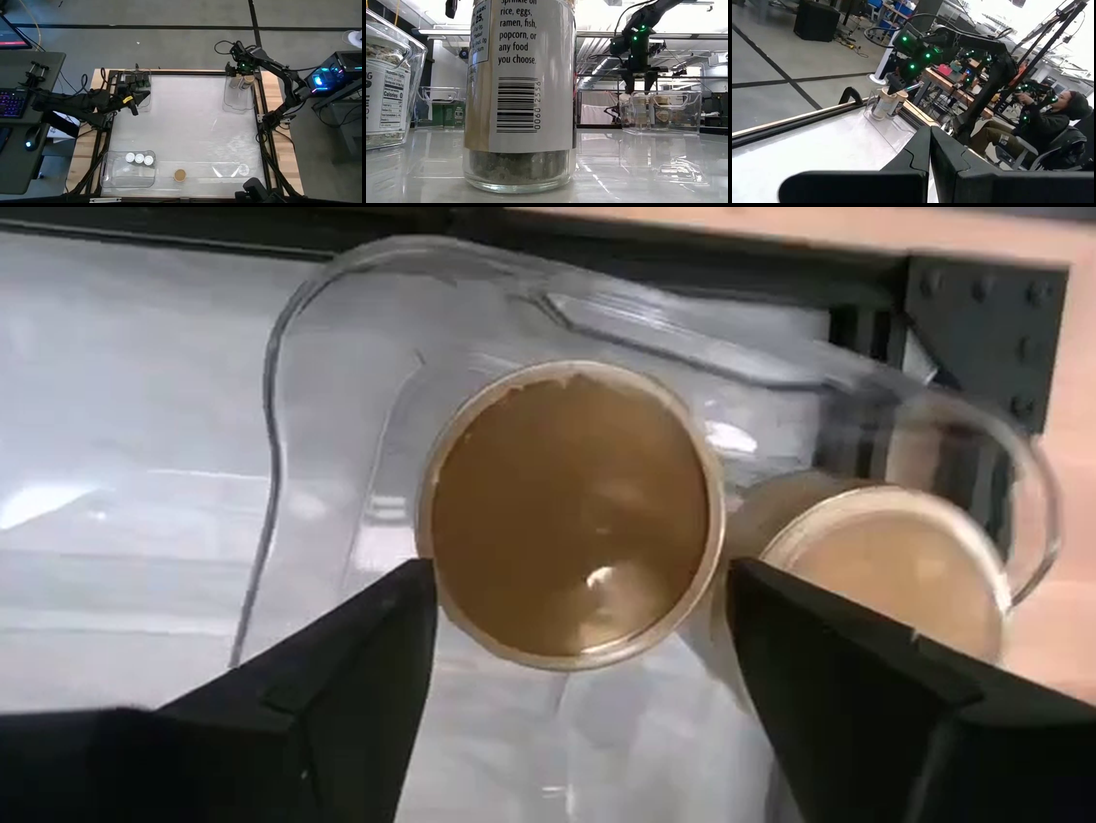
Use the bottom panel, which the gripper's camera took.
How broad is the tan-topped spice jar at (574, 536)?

5.6 centimetres

